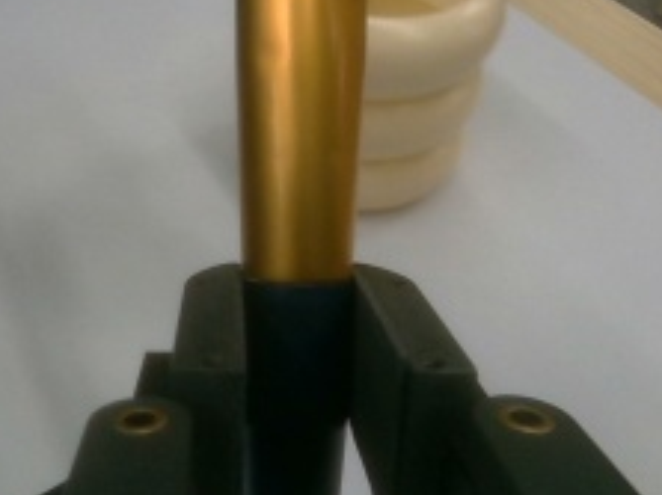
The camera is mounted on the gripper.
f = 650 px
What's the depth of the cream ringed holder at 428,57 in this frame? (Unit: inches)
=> About 9.8 in.
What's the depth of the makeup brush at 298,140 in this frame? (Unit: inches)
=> About 3.1 in.
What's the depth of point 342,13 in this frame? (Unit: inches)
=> About 3.2 in.
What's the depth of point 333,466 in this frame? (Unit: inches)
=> About 3.5 in.
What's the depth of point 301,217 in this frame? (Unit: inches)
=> About 3.2 in.
